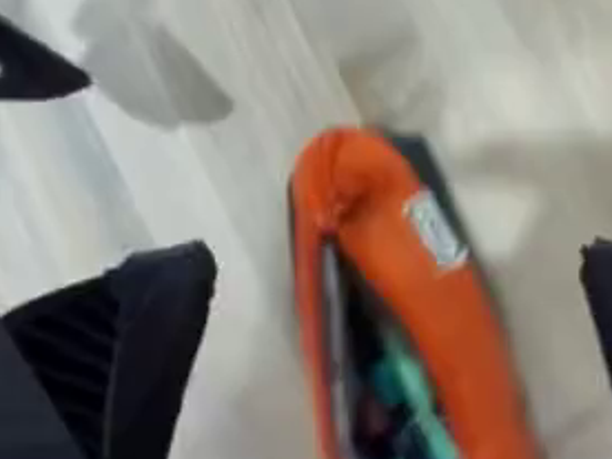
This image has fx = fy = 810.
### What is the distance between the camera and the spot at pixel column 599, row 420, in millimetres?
411

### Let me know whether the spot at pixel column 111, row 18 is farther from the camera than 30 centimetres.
yep

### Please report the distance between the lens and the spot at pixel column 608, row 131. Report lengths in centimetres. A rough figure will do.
40

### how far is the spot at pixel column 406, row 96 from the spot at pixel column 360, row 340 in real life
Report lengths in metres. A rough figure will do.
0.13

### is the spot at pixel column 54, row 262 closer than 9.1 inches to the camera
nope

